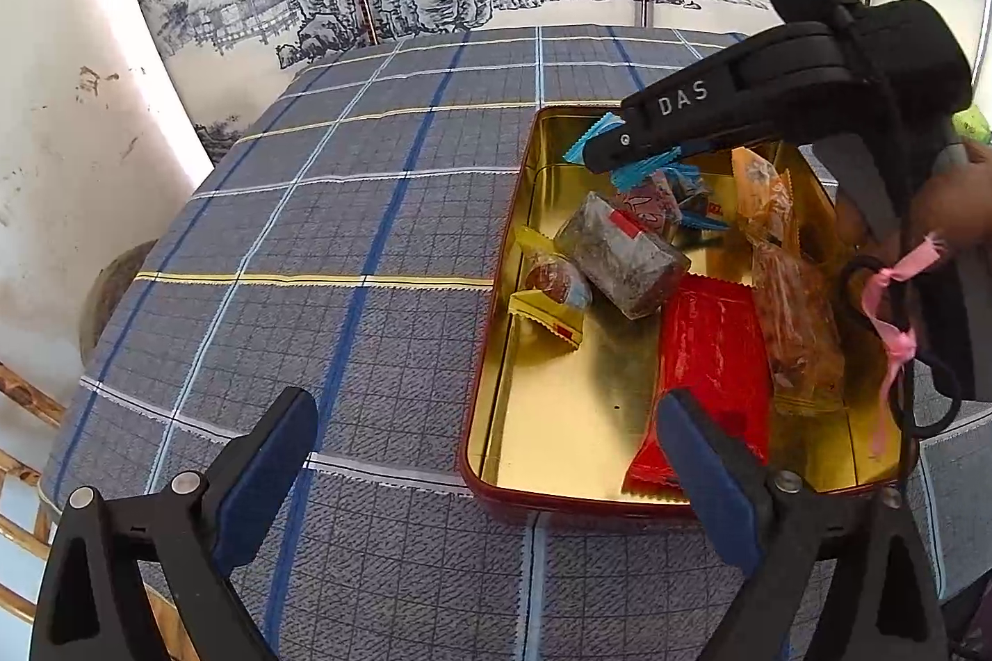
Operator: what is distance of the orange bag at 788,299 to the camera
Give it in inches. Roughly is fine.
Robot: about 6 inches
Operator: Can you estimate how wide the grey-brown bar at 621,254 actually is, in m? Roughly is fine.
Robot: about 0.04 meters
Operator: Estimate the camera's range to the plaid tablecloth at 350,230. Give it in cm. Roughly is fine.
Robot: about 28 centimeters
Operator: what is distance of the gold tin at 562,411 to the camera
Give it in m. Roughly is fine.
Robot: about 0.18 meters
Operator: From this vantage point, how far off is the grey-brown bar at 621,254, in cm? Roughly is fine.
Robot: about 19 centimeters
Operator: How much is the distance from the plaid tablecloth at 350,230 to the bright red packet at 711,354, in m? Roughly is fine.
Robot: about 0.23 meters
